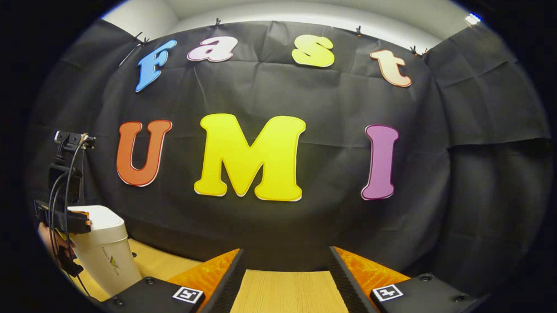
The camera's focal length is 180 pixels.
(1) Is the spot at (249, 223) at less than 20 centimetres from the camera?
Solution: No.
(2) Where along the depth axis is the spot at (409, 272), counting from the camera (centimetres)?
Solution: 52.4 centimetres.
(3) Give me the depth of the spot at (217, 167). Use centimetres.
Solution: 56.1 centimetres.
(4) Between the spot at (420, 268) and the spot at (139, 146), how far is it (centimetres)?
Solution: 152.4 centimetres.
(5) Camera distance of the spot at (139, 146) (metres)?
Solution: 0.570 metres.
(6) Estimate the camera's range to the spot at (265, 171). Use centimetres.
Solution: 55.6 centimetres.
